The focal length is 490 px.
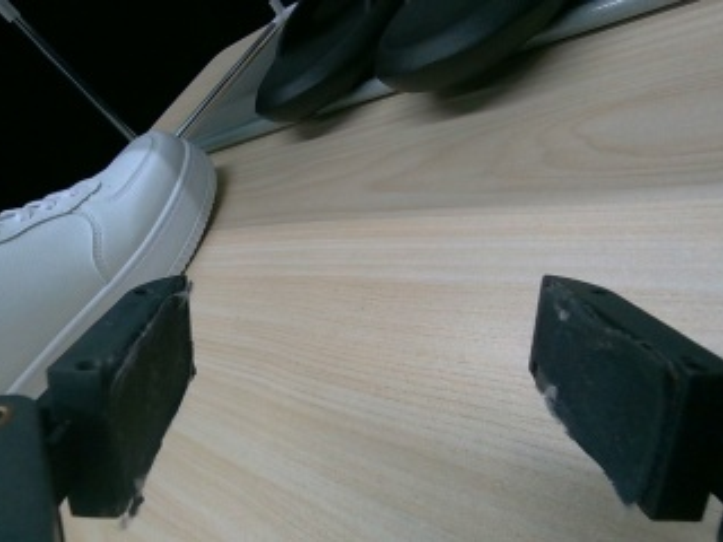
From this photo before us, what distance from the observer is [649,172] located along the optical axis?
0.507ft

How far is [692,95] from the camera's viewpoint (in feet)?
0.542

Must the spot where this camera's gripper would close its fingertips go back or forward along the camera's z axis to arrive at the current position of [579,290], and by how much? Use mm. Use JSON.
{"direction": "back", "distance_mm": 23}

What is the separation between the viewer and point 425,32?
0.701ft

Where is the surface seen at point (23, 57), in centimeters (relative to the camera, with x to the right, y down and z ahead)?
(-79.1, -50.2, 107.4)

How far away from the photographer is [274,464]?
15.8 centimetres

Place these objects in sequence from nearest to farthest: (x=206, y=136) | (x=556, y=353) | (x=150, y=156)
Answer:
(x=556, y=353)
(x=150, y=156)
(x=206, y=136)

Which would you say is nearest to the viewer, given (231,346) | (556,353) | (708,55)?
(556,353)

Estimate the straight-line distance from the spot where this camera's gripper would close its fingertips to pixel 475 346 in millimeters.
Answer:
51

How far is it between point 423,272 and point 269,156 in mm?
191

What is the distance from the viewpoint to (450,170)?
20.9 centimetres

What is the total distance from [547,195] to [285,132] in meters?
0.218

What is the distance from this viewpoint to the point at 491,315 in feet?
0.498

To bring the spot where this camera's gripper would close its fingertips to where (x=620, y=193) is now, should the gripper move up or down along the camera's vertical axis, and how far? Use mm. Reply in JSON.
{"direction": "up", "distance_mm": 32}

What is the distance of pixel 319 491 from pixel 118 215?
0.204 m

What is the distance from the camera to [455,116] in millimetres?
234

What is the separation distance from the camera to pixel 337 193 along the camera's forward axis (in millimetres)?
249

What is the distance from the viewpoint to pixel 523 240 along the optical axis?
164 mm

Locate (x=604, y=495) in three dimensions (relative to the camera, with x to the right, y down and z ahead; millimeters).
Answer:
(51, 47, 107)

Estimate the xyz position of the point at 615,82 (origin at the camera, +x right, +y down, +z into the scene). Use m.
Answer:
(0.093, -0.070, 0.189)

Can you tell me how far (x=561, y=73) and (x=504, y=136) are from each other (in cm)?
3.8

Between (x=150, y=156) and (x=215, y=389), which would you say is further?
(x=150, y=156)

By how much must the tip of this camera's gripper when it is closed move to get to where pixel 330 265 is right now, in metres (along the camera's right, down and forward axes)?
(-0.012, -0.011, 0.100)

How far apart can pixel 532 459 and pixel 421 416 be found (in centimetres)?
3.3

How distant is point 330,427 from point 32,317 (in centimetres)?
17.5

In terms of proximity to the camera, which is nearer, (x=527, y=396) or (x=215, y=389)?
(x=527, y=396)

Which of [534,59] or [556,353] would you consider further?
[534,59]
